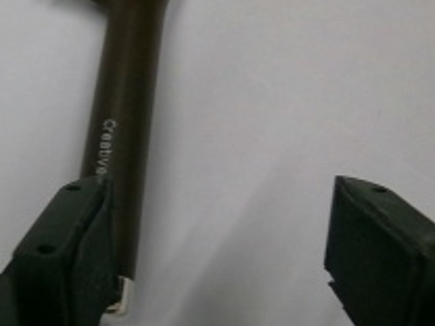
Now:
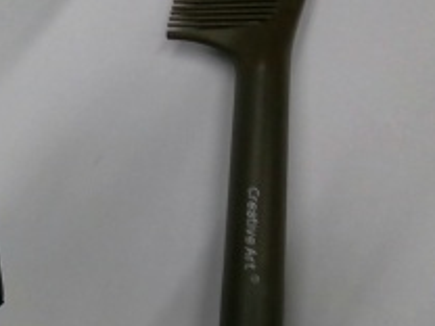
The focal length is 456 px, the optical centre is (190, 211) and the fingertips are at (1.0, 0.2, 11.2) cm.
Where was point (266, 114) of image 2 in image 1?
[132, 55]
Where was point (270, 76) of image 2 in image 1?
[140, 19]
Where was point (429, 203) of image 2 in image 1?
[300, 159]
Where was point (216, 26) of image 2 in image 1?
out of view
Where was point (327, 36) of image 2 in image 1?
[205, 0]
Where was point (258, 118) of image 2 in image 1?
[123, 58]
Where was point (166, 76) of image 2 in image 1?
[38, 27]
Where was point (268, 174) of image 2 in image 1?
[130, 111]
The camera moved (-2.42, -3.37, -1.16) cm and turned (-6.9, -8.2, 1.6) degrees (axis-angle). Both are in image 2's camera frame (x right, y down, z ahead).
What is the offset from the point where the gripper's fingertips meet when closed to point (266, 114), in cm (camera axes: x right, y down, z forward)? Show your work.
In image 1: (132, 55)
Lens distortion: small
With the camera's turn undone = (132, 55) rotated by (6.9, 8.2, -1.6) degrees = (191, -7)
Disparity in y = -7 - 114 = -121 px
Pixels from centre = -7 - 211 = -218 px
Depth = (focal length × move down - pixels from centre × move ahead) / disparity = (456 × (-3.37) - (-218) × (-1.16)) / (-121) = (-1536.72 - 252.88) / (-121) = -1789.6 / (-121) = 14.8 cm
Right of the camera = (x - centre x) × depth / focal length = (266 - 190) × 14.8 / 456 = 2.5 cm
Down from the camera = (y - centre y) × depth / focal length = (114 - 211) × 14.8 / 456 = -3.1 cm
Offset = (right, down, depth) - fingertips = (2.5, -3.1, 14.8) - (1.0, 0.2, 11.2) = (1.5, -3.3, 3.6) cm
Between the fingers? no
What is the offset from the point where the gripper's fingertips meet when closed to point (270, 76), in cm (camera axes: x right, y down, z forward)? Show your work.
In image 1: (140, 19)
Lens distortion: small
With the camera's turn undone = (140, 19) rotated by (6.9, 8.2, -1.6) degrees = (198, -47)
Disparity in y = -47 - 76 = -123 px
Pixels from centre = -47 - 211 = -258 px
Depth = (focal length × move down - pixels from centre × move ahead) / disparity = (456 × (-3.37) - (-258) × (-1.16)) / (-123) = (-1536.72 - 299.28) / (-123) = -1836 / (-123) = 14.9 cm
Right of the camera = (x - centre x) × depth / focal length = (270 - 190) × 14.9 / 456 = 2.6 cm
Down from the camera = (y - centre y) × depth / focal length = (76 - 211) × 14.9 / 456 = -4.4 cm
Offset = (right, down, depth) - fingertips = (2.6, -4.4, 14.9) - (1.0, 0.2, 11.2) = (1.6, -4.6, 3.7) cm
Between the fingers? no
